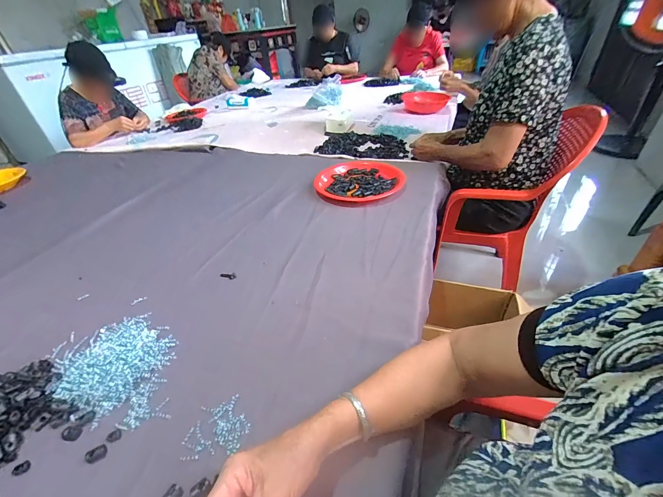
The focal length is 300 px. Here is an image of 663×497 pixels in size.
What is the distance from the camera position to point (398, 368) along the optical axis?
36.9 centimetres

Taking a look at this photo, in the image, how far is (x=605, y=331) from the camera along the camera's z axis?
0.729ft

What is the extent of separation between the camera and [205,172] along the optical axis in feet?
4.435

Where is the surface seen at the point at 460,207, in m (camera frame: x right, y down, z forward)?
(0.398, -0.126, 0.921)

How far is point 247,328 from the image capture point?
51.2 centimetres

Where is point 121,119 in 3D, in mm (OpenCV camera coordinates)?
(-1164, -717, 1652)

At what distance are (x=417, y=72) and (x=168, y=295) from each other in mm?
2633

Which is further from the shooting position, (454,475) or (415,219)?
(415,219)

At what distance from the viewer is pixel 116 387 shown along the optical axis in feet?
1.389

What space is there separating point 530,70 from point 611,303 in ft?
2.410

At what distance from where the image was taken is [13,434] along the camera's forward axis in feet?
1.285

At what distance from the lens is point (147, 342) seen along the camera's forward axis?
475 millimetres

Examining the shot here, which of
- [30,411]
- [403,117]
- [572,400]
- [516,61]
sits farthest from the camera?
[403,117]

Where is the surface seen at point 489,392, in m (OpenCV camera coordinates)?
(0.195, 0.178, 0.369)

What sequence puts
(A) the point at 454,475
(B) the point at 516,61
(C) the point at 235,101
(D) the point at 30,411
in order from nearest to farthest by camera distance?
(A) the point at 454,475 < (D) the point at 30,411 < (B) the point at 516,61 < (C) the point at 235,101

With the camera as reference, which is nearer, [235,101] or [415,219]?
[415,219]

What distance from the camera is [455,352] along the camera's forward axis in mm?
376

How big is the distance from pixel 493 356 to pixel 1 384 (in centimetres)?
68.5

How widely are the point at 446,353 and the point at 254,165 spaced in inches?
45.39

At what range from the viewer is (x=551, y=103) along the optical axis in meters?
0.769

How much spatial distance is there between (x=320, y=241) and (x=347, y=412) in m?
0.416

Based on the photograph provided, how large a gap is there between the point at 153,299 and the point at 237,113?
1650 mm

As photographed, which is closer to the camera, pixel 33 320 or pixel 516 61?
pixel 33 320
